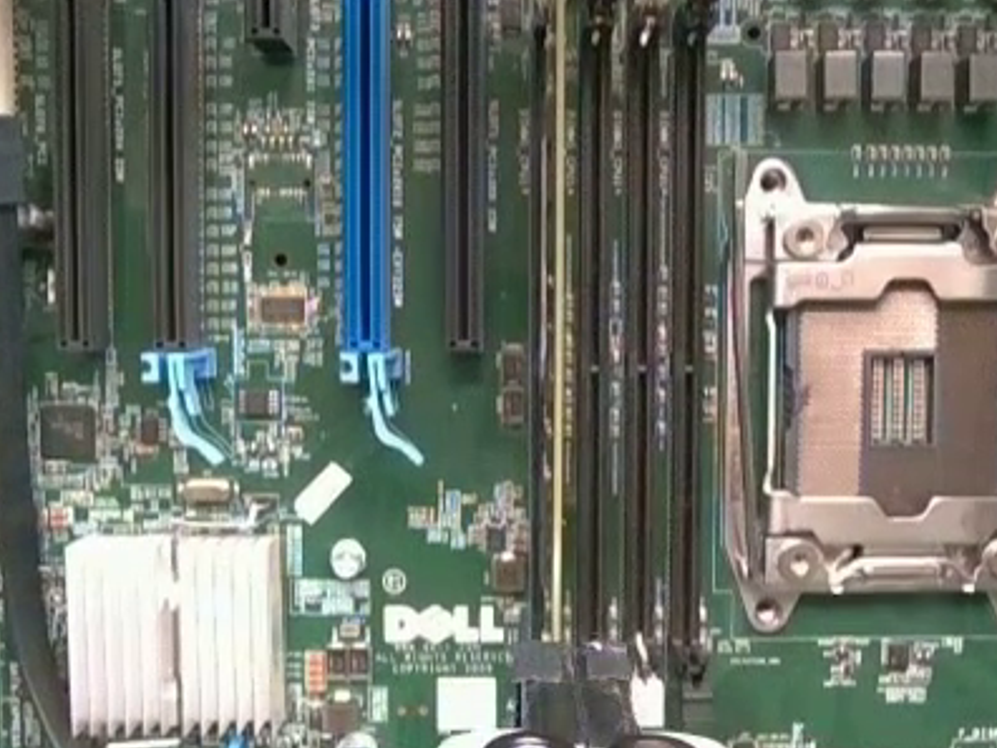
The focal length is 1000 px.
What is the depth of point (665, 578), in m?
0.218
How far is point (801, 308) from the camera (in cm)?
21.5
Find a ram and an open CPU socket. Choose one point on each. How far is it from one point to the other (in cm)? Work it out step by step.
Ram: at (557, 328), depth ≈ 20.0 cm
Open CPU socket: at (905, 391), depth ≈ 21.7 cm
Gap across the image ≈ 7.8 cm
Depth gap = 21.7 - 20.0 = 1.7 cm
Distance = √(gap across the image² + depth gap²) = √(7.8² + 1.7²) = 8.0 cm
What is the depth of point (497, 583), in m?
0.220
